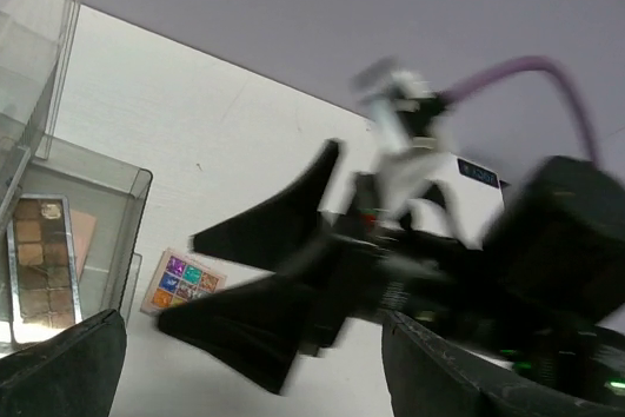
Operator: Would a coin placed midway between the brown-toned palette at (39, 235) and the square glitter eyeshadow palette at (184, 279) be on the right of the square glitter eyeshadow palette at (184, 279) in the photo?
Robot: no
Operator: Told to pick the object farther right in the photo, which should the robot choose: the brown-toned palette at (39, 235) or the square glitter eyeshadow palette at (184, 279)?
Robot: the square glitter eyeshadow palette
